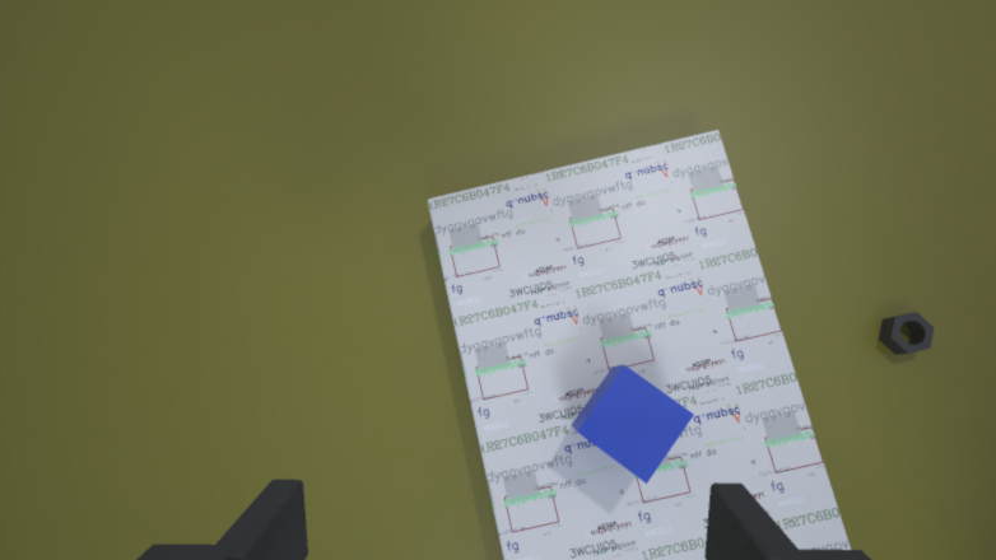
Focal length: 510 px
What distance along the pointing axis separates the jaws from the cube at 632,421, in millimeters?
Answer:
around 86 mm
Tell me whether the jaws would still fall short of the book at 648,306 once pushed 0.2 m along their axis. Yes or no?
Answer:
no
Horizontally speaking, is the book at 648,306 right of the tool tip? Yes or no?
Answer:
yes
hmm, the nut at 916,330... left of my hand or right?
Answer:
right
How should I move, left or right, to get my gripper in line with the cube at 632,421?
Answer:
right
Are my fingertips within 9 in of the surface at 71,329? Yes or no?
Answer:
no
